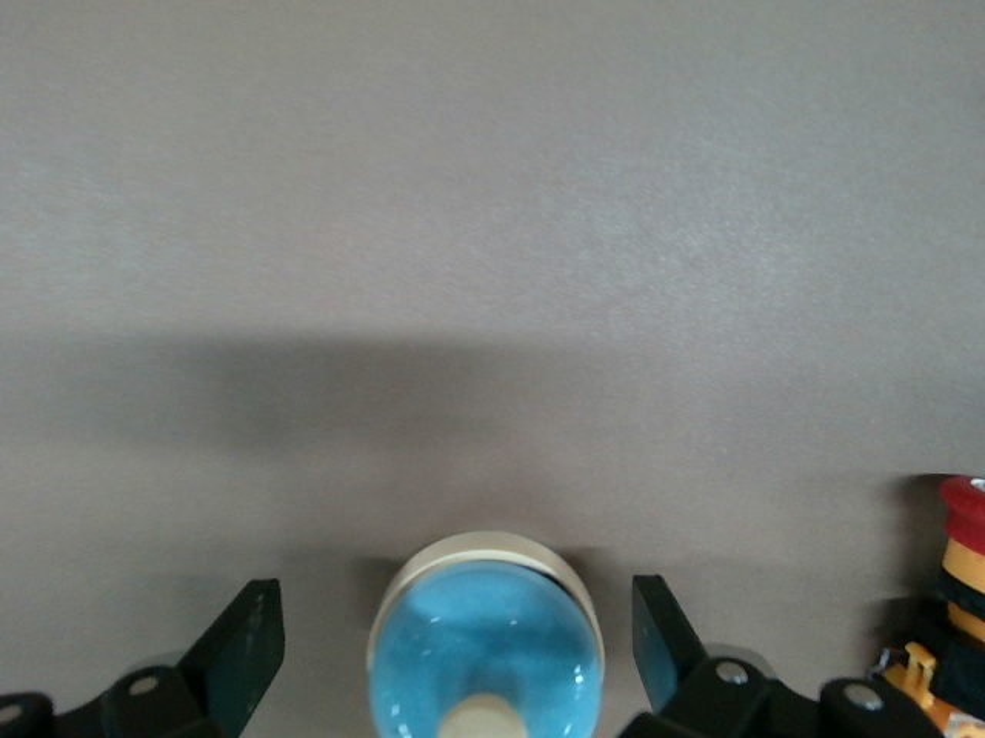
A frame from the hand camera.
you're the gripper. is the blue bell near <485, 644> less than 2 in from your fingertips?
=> Yes.
